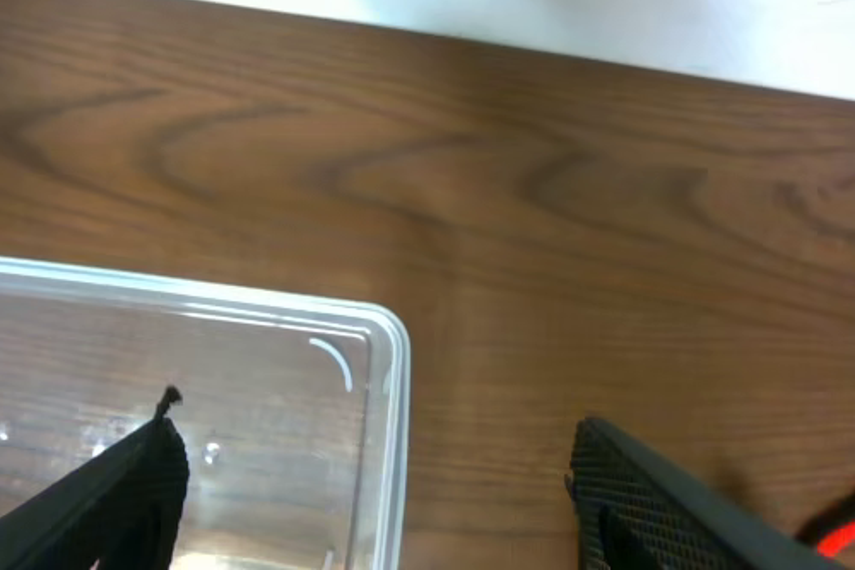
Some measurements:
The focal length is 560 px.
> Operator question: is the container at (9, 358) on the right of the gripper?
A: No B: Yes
A
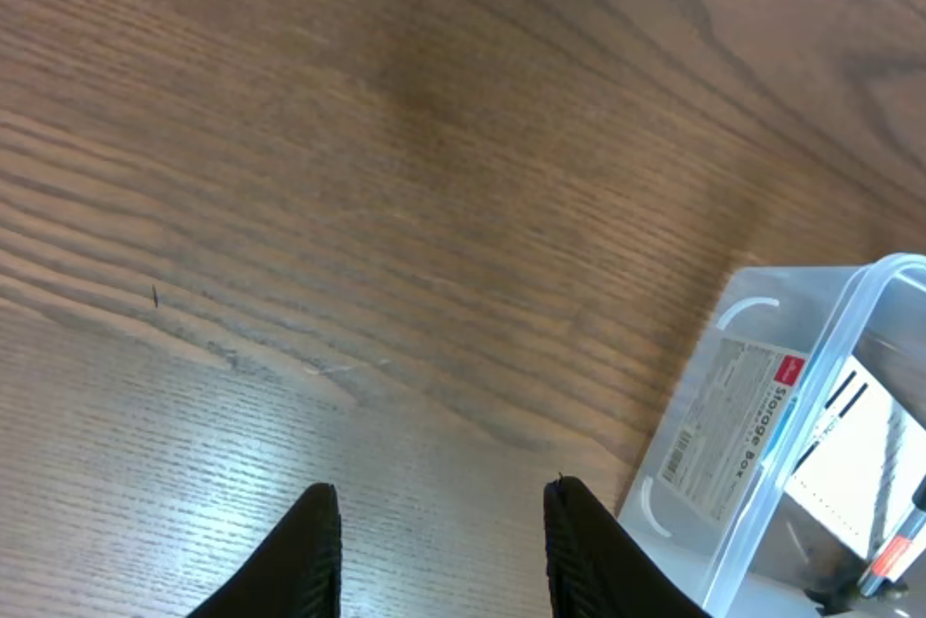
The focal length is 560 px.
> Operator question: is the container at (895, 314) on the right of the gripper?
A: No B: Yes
B
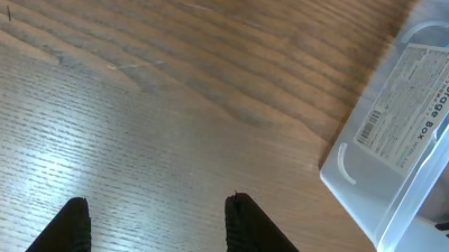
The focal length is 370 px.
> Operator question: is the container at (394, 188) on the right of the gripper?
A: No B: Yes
B
